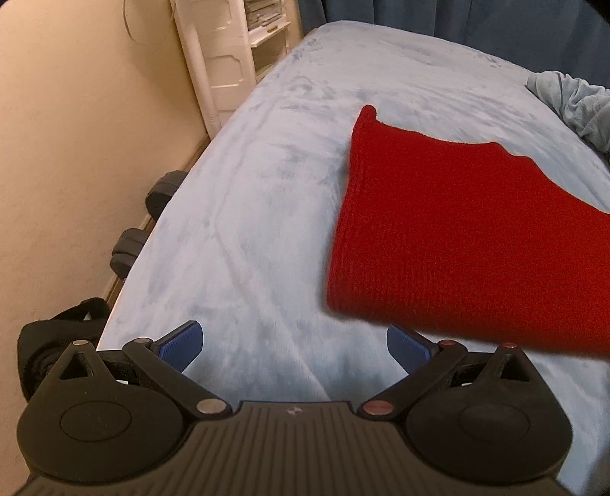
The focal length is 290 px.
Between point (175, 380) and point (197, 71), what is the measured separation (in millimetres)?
861

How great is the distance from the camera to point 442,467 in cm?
3.7

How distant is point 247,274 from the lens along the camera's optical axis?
0.869ft

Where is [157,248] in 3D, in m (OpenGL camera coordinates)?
(-0.161, 0.009, -0.291)

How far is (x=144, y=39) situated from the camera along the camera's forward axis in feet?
1.850

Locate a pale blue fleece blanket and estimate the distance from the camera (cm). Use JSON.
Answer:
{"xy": [266, 213], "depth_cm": 30.7}

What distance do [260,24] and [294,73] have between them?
0.519 metres

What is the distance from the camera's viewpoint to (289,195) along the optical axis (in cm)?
32.2

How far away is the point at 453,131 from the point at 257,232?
1.257 feet

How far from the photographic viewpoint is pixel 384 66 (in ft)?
1.918

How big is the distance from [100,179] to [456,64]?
111.8 centimetres

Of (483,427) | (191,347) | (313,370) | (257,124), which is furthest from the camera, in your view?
(257,124)

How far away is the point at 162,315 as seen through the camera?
0.800ft

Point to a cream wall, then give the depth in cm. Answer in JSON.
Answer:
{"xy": [76, 133], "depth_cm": 48.2}

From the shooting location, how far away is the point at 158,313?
245 mm

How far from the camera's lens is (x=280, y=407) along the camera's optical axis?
0.061 m

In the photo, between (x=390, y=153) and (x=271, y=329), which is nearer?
(x=271, y=329)

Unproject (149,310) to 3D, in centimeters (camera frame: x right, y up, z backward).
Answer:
(-14.9, -5.3, -24.8)

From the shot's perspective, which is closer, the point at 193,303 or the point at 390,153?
the point at 193,303
